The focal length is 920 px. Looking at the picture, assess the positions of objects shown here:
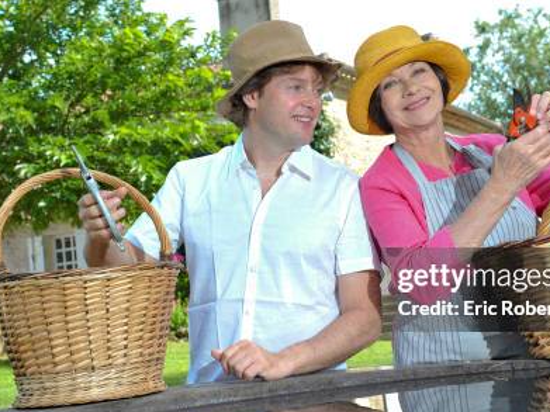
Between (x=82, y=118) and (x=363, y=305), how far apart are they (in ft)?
39.9

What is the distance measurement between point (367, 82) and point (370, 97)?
0.31ft

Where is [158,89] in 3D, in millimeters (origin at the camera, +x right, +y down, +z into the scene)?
(-1786, -1788, 14136)

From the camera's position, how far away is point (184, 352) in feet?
51.2

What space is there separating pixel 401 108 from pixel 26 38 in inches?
486

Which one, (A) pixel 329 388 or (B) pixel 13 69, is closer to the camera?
(A) pixel 329 388

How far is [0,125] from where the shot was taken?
48.5 feet

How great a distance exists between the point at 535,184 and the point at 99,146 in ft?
37.3

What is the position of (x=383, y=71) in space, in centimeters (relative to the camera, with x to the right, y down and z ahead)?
(34, -42, 286)

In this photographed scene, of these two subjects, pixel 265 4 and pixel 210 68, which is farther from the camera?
pixel 265 4

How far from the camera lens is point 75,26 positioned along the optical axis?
1459cm

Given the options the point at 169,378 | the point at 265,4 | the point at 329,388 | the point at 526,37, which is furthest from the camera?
the point at 526,37

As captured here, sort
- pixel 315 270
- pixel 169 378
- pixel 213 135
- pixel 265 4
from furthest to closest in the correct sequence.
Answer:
1. pixel 265 4
2. pixel 213 135
3. pixel 169 378
4. pixel 315 270

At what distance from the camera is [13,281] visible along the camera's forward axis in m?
1.98

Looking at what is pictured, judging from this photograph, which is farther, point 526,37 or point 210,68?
point 526,37

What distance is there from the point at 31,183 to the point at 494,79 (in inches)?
1804

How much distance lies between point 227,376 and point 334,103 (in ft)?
58.5

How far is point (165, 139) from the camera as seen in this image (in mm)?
13680

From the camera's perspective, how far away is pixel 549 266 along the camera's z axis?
82.2 inches

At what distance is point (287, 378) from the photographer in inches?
85.6

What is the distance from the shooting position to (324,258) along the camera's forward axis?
2626 mm

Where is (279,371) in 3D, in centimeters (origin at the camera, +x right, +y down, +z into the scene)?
(1, 40, 221)

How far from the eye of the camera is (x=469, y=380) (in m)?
2.21
